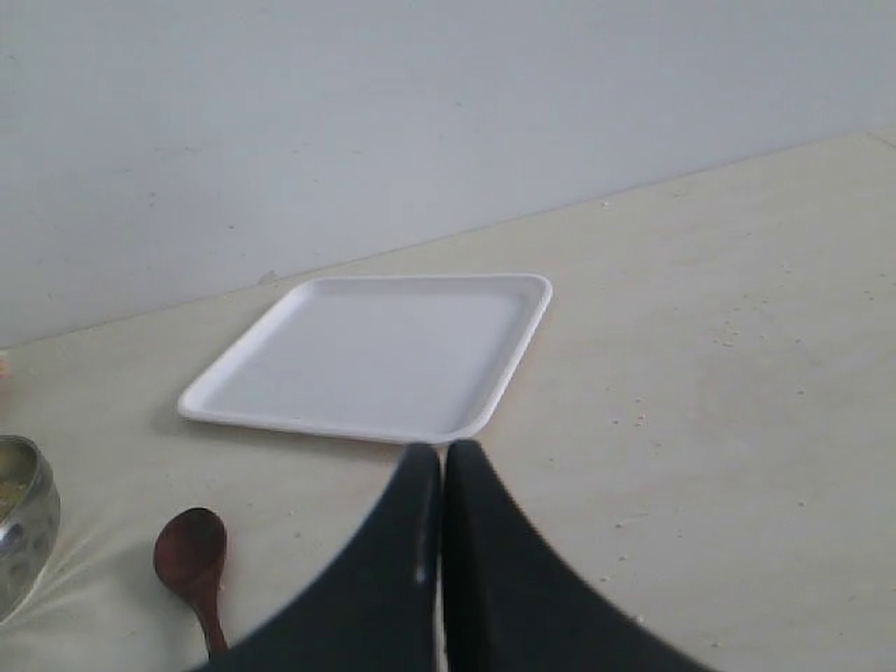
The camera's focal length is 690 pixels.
Work out how far left or right the tray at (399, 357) is from the claw. Tell me briefly. -> Looks like 3.0cm left.
Work out how far left or right the round metal bowl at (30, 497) is from the claw. Tell me briefly. -> Looks like 23.1cm left.
Work out how far left or right the spoon is from the claw. Tell me briefly. -> Looks like 14.0cm left.
How far ahead of your fingertips is the tray, counting only the way the gripper faces? Tell me briefly. -> Looks like 37.6cm.
